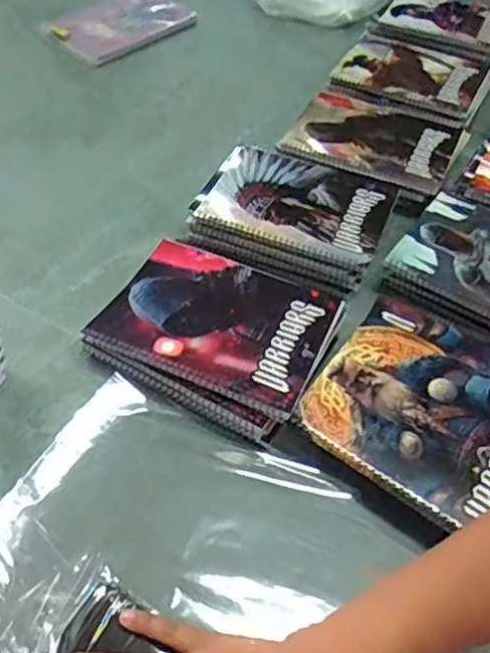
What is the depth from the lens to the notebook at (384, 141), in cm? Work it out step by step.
Edges: (300, 116), (452, 162)
True size across the view ≈ 19.6 cm
Apparent size = √((452 - 300)² + (162 - 116)²) = 159 px
Focal length ≈ 630 px
Distance = focal length × true size / apparent size = 630 × 19.6 / 159 = 77.7 cm
